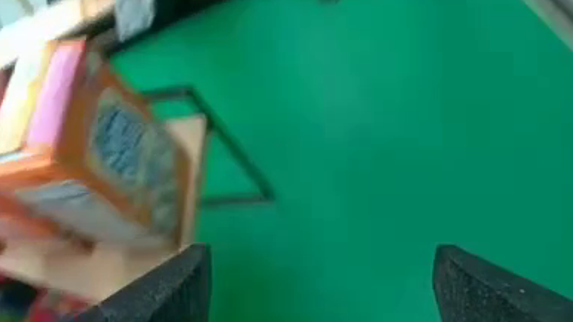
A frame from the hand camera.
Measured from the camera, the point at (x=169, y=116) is 56.2 centimetres away.
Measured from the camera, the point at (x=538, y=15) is 48.8 centimetres away.
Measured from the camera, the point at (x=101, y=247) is 32.3 centimetres away.
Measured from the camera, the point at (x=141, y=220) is 26.6 centimetres away.
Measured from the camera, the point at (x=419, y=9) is 53.6 centimetres away.
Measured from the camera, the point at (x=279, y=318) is 41.4 centimetres away.
